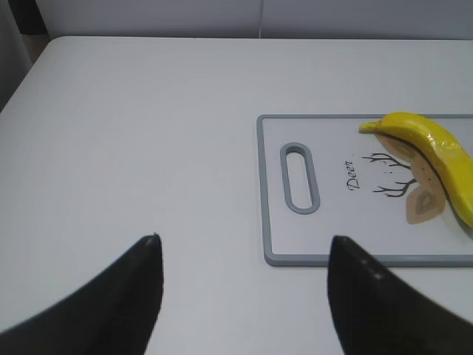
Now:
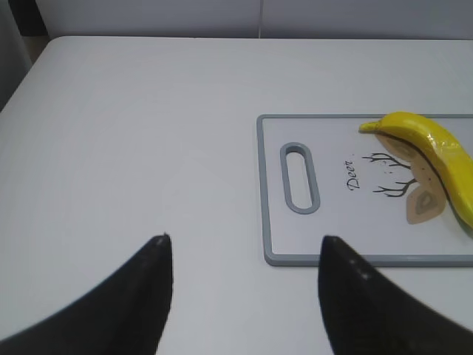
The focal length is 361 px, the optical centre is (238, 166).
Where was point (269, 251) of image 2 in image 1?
[269, 251]
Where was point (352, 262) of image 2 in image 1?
on the gripper
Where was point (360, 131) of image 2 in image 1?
[360, 131]
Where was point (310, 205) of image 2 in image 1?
[310, 206]
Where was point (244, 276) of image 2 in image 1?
[244, 277]
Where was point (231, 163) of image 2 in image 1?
[231, 163]
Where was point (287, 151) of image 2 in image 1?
[287, 152]
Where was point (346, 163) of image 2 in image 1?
[346, 163]
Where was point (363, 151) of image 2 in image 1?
[363, 151]
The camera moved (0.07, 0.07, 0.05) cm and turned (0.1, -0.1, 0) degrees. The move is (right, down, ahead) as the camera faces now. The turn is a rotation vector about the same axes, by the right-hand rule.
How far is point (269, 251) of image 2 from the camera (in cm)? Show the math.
Match in image 1: (269, 251)
Lens distortion: small
Corrected for the turn = (269, 251) rotated by (-0.1, 0.1, 0) degrees = (270, 252)
Shift in x = 270 - 269 = 1 px, too small to triangulate
Estimated depth ≈ 38.1 cm
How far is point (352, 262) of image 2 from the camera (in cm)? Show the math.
Match in image 1: it moves with the camera, so can't triangulate
Estimated depth ≈ 9.8 cm
